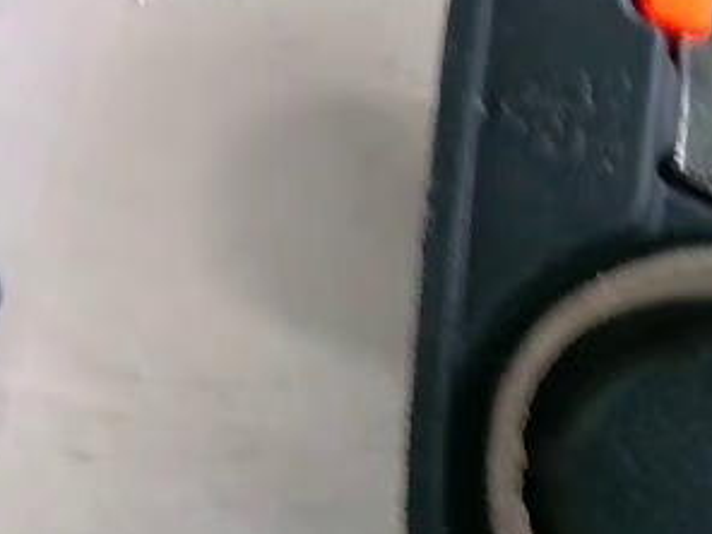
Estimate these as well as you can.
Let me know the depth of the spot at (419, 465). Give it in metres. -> Close to 0.104 m.
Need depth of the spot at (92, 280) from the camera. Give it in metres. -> It's about 0.141 m away.
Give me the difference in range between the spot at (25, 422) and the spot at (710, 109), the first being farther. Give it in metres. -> That's about 0.026 m.
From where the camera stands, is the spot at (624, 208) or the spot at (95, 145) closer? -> The spot at (624, 208) is closer to the camera.
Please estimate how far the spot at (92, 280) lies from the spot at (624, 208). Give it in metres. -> My estimate is 0.077 m.
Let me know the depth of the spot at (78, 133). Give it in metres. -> 0.146 m.
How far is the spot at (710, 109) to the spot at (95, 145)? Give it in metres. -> ~0.089 m
